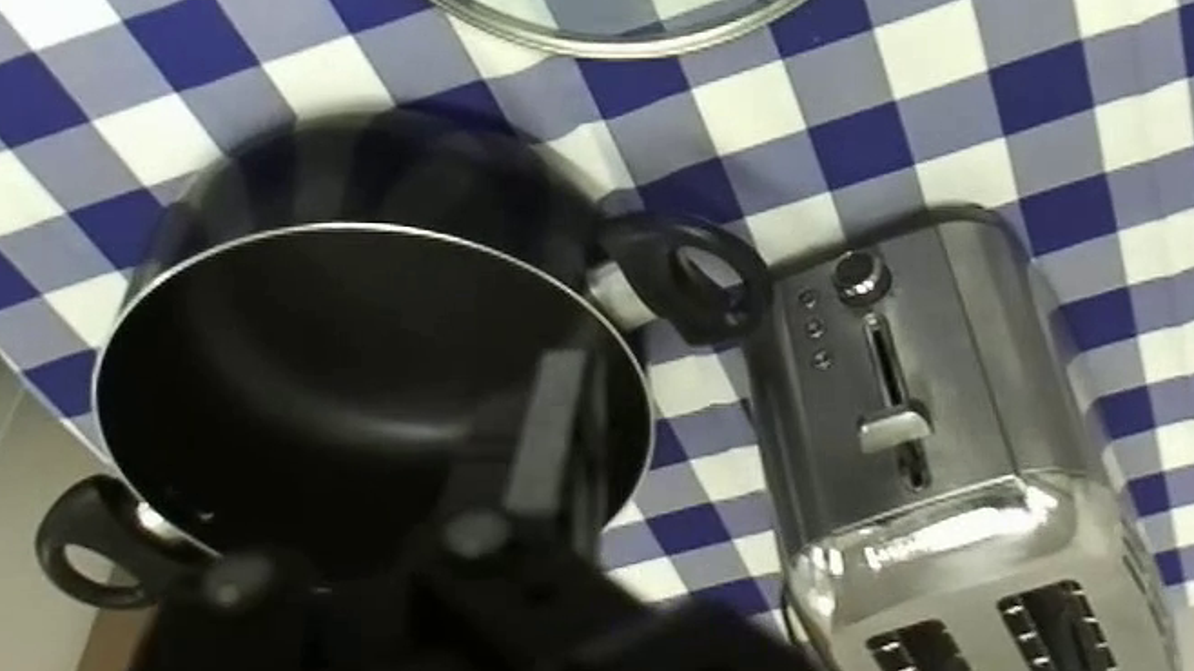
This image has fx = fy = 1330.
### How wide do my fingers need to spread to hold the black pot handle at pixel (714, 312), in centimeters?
6.9 centimeters.

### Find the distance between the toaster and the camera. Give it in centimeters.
53.3 centimeters.

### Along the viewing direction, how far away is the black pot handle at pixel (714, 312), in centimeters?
55.4 centimeters.

